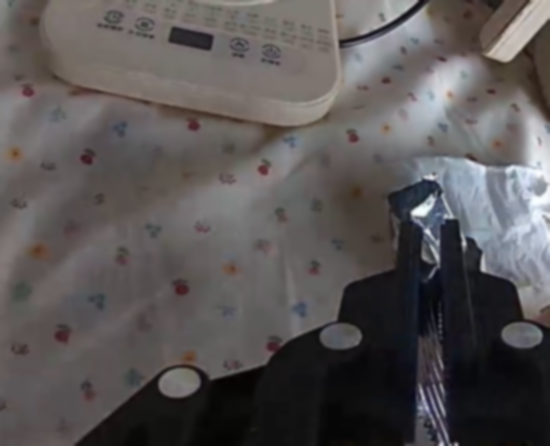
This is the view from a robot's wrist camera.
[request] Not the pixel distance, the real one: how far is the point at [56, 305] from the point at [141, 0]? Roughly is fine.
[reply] About 168 millimeters.
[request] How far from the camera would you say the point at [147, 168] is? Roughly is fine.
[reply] About 240 millimeters.
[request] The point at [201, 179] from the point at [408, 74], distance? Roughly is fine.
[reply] About 168 millimeters.
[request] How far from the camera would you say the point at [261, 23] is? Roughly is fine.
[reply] About 281 millimeters.
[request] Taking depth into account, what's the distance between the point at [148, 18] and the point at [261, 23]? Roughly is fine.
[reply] About 66 millimeters.
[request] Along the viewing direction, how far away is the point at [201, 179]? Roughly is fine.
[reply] About 245 millimeters.
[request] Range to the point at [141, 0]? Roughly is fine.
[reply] About 266 millimeters.
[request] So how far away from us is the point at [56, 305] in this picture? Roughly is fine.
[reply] About 201 millimeters.
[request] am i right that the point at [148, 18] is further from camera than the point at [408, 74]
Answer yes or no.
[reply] No.
